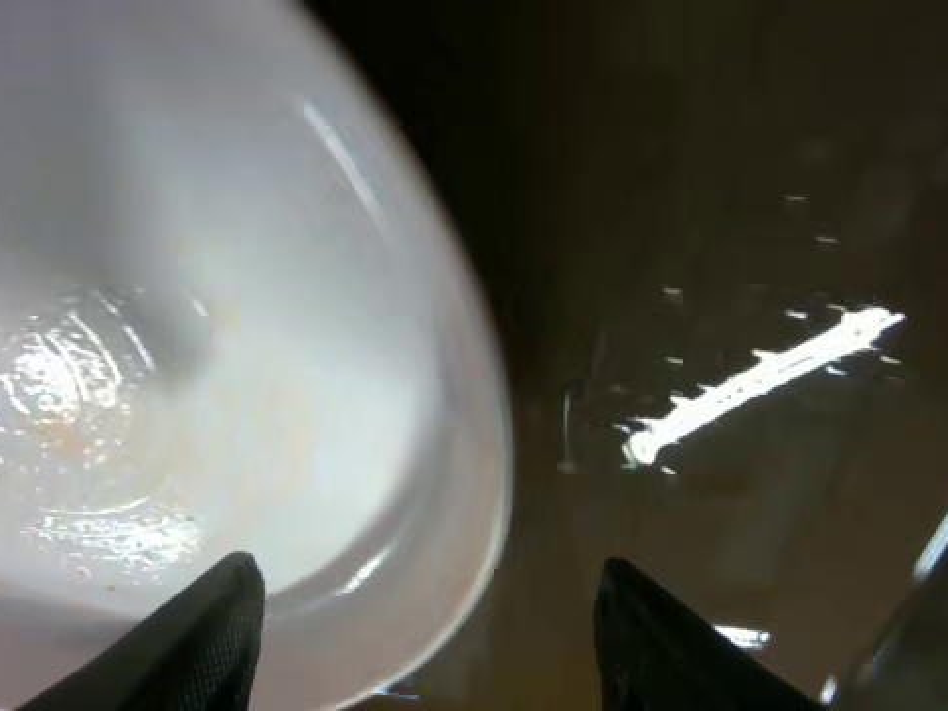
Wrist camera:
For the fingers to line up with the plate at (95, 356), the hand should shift 0.059m left.
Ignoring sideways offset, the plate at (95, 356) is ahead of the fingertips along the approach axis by 0.032m.
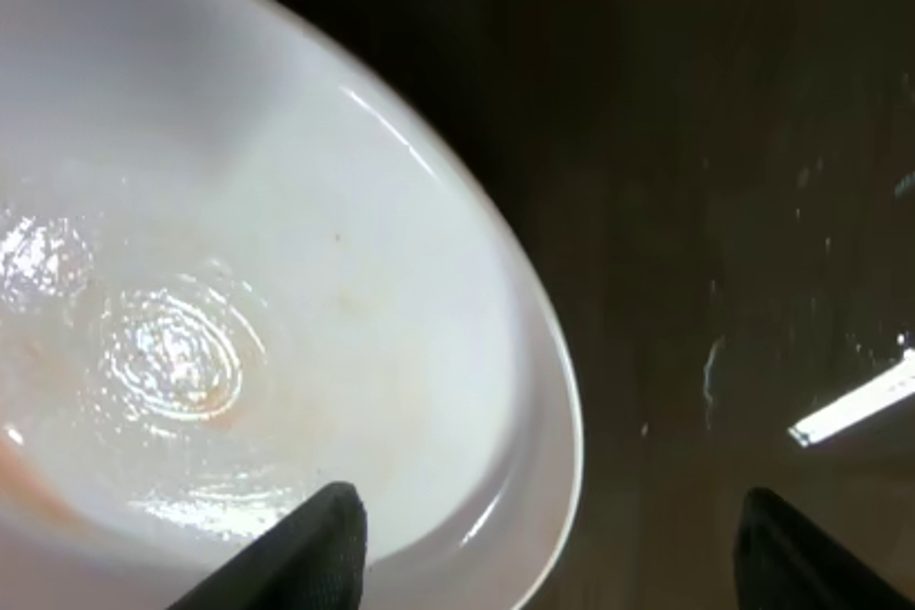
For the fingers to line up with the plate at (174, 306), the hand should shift 0.077m left.
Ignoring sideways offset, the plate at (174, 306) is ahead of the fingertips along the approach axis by 0.058m.
